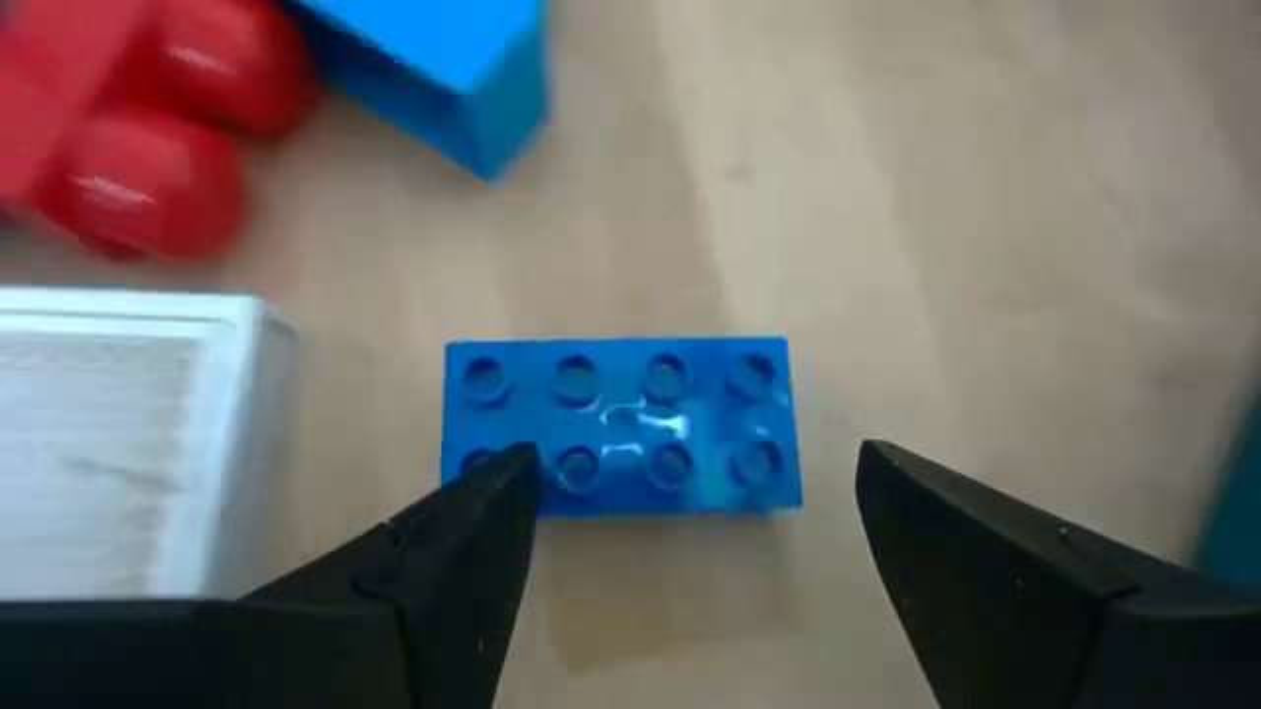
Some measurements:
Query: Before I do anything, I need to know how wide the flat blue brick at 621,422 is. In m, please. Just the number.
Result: 0.031
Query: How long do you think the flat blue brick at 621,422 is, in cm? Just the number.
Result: 6.4
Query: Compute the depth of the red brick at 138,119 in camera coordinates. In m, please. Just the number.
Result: 0.116
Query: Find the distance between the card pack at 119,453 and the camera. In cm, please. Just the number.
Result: 10.4
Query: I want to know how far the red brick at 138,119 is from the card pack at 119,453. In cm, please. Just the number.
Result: 6.1
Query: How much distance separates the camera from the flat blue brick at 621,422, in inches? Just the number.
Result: 4.5
